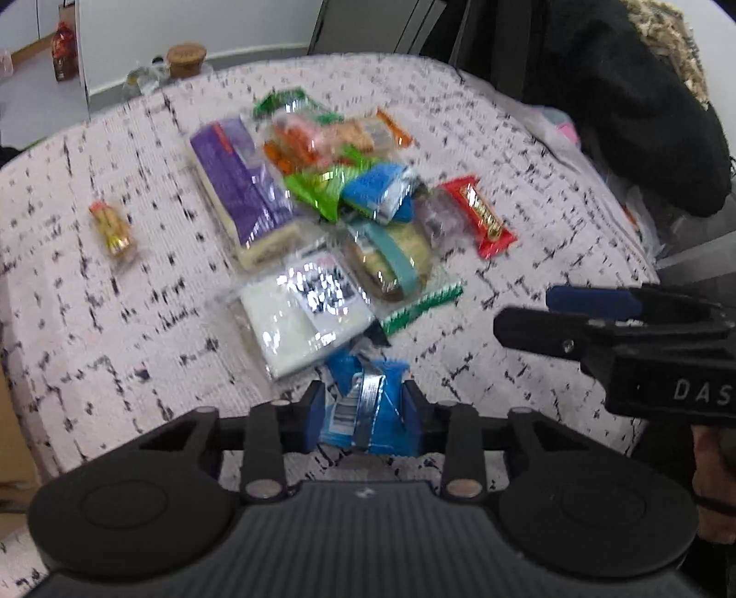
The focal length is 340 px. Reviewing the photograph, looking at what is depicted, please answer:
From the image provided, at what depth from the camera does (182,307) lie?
17.4 cm

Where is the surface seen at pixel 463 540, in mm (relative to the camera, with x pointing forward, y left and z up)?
(45, -16, -38)

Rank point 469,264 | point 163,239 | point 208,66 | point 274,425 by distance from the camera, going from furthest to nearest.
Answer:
point 208,66, point 469,264, point 163,239, point 274,425

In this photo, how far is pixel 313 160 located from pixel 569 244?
229 millimetres

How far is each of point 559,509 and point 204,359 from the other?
169mm

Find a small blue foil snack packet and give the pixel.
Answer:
[364,405]

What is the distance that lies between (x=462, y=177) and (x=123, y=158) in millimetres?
277

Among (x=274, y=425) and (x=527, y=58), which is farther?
(x=527, y=58)

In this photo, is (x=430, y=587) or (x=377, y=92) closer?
(x=430, y=587)

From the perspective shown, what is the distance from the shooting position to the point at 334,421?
0.139 metres

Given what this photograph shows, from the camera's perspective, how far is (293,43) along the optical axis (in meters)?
1.093

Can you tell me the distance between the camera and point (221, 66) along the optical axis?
981mm

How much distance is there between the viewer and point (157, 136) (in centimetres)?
21.4

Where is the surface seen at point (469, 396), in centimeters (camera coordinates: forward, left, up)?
(19.6, -6.3, -5.4)

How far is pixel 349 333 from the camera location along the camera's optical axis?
16.5 cm

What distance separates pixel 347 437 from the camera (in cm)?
13.4

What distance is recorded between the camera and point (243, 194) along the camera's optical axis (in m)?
0.185

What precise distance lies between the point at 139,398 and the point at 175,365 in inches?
1.10
